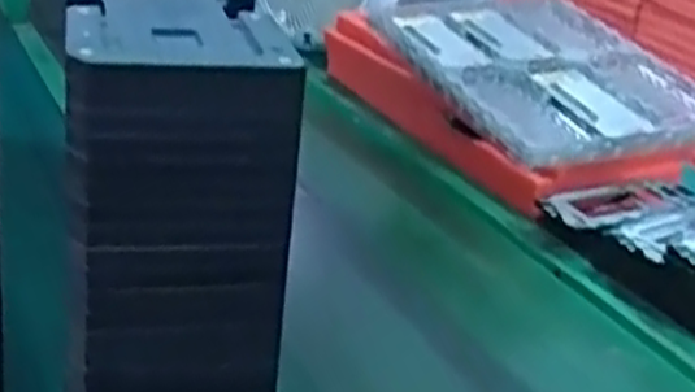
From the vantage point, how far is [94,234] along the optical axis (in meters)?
0.479

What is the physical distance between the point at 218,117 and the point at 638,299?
0.668m

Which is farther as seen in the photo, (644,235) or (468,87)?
(468,87)

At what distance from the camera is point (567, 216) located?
1.073 m

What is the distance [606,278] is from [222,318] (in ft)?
2.038

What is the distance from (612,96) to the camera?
1.205m

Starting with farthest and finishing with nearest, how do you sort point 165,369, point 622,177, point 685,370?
1. point 622,177
2. point 685,370
3. point 165,369

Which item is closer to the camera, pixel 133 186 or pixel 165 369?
pixel 133 186

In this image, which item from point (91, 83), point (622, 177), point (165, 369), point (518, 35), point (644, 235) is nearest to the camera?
point (91, 83)

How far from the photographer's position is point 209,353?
51.4 cm

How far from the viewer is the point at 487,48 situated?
1273 millimetres

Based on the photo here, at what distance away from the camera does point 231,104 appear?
0.460 meters

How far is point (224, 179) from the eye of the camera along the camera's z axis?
18.87 inches

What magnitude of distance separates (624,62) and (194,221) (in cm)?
91.8

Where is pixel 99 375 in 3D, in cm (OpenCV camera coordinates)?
(-13.3, 9.6, 52.6)

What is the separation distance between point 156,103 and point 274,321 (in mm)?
136

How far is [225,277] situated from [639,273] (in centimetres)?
60.0

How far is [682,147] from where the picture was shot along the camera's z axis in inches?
45.68

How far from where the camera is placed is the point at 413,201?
1170mm

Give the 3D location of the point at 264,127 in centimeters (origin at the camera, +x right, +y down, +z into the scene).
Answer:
(-4.0, -3.3, 47.1)

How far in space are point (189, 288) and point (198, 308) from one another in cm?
1.2

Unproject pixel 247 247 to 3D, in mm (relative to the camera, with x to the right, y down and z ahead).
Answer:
(-51, 26, 500)
